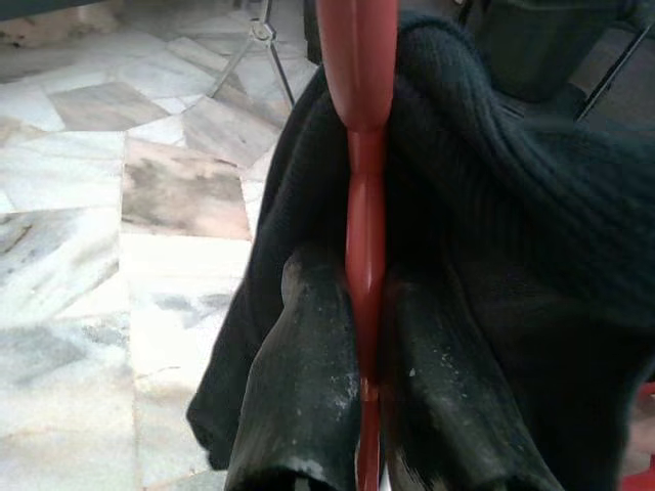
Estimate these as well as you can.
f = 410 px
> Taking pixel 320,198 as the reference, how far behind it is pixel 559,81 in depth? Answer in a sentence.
The gap is 82.4 cm.
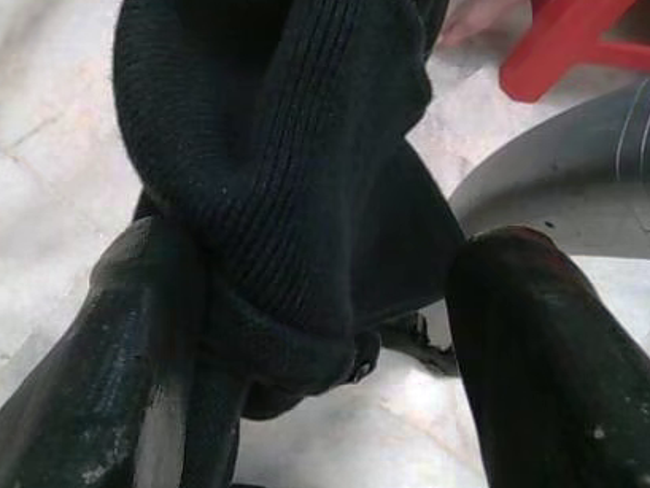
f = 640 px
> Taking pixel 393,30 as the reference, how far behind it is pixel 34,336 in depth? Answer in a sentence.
The gap is 61.4 cm.
